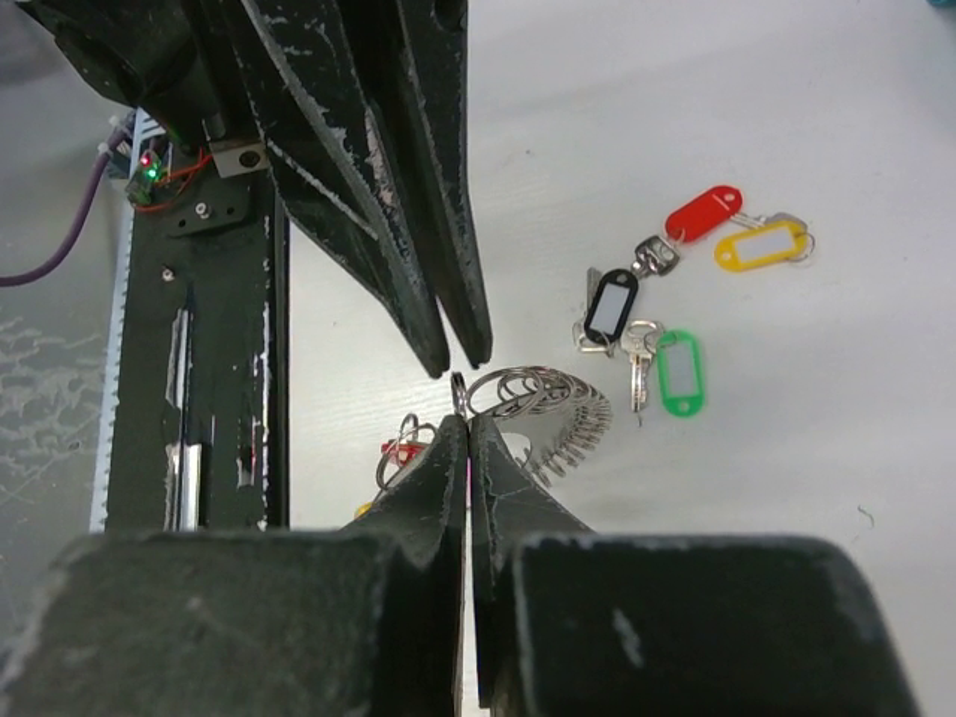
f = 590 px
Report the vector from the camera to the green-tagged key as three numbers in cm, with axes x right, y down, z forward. (11.1, -0.6, 32.1)
